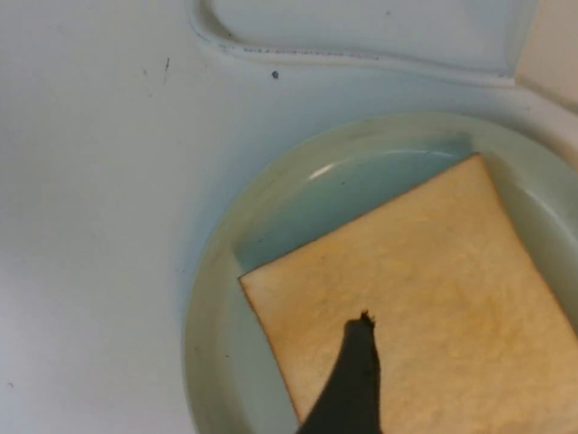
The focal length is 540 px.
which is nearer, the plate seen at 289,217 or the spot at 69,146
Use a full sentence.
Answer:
Between the plate seen at 289,217 and the spot at 69,146, the lens is nearest to the plate seen at 289,217.
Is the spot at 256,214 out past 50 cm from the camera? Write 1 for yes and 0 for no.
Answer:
0
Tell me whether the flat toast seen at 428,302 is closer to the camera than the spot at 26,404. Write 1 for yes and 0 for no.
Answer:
1
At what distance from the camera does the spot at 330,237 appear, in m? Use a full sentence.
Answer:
The range from the camera to the spot at 330,237 is 0.219 m.
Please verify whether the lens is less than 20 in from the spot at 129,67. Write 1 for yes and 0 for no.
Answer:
1
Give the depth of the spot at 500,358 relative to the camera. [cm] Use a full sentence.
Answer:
The range from the camera to the spot at 500,358 is 19.3 cm.
